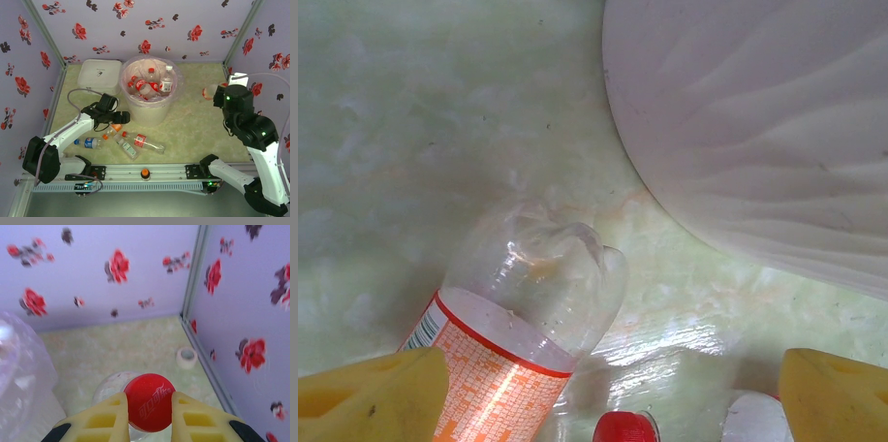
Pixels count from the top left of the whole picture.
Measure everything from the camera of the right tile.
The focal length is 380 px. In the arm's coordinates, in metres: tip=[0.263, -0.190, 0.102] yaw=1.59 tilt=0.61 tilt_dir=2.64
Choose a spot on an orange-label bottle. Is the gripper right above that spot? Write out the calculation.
Orange-label bottle: at (515, 327)
Going straight down, the gripper lands at: (576, 311)
Gap right in the picture ~ -0.020 m
Gap up in the picture ~ -0.004 m
Picture right, in the arm's axes = (cos(yaw), sin(yaw)) = (cos(1.59), sin(1.59)) = (-0.019, 1.000)
Picture up, in the arm's axes = (-sin(yaw), cos(yaw)) = (-1.000, -0.019)
Move = gap right * picture right + gap up * picture up = -0.020 * (-0.019, 1.000) + (-0.004) * (-1.000, -0.019) = (0.004, -0.020) m
New position = tip + move = (0.263, -0.190) + (0.004, -0.020) = (0.267, -0.210) m
Length of the move = sqrt(0.004**2 + (-0.020)**2) = 0.02040 m
Lined up (within 0.02 m)? 0.02040 >= 0.02, so no
